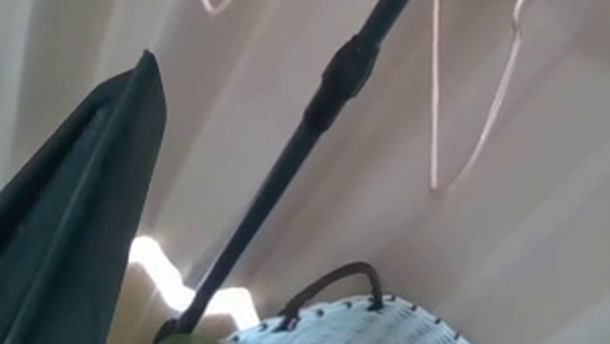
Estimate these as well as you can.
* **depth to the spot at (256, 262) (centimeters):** 116.0
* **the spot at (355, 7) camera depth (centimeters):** 76.4
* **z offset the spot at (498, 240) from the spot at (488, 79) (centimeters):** 21.9
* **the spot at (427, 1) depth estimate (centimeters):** 74.7
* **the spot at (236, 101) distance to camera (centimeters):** 90.5
